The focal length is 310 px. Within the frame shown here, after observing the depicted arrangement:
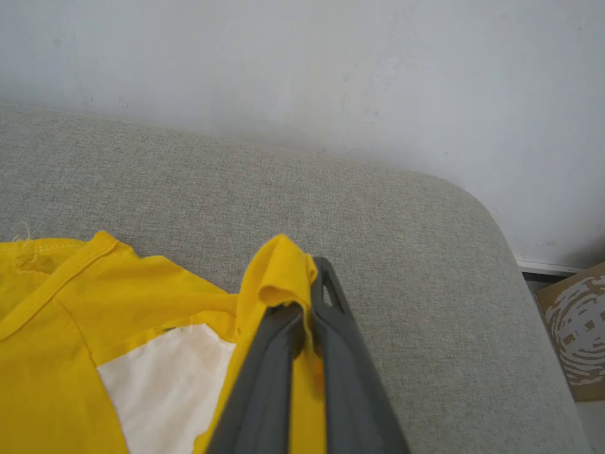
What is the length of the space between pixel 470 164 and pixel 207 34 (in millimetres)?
365

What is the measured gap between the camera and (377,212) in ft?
0.88

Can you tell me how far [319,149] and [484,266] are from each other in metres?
0.24

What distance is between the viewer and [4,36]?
28.1cm

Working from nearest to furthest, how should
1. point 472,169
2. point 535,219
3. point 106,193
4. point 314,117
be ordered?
point 106,193, point 314,117, point 472,169, point 535,219

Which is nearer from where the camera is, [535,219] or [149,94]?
[149,94]

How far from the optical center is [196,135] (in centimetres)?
27.2

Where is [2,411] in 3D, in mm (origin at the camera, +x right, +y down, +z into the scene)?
(-125, 77, 125)

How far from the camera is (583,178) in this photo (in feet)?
1.46

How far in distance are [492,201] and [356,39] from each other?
358mm

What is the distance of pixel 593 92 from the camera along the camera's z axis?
0.33 metres

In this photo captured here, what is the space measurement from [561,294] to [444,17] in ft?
2.16

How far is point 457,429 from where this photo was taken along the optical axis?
17.9cm

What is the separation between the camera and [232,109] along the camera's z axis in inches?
13.96

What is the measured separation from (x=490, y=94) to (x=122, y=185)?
37.3cm

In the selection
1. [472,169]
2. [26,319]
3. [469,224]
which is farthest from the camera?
[472,169]

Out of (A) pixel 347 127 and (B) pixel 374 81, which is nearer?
(B) pixel 374 81

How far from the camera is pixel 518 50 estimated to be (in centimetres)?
29.4

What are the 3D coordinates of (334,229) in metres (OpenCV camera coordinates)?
(0.025, 0.002, 0.240)

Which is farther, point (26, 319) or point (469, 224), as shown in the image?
point (469, 224)

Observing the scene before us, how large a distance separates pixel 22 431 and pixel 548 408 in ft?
1.00

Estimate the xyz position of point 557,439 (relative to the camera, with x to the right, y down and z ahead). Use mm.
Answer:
(171, 143, 197)

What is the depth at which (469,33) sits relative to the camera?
283mm
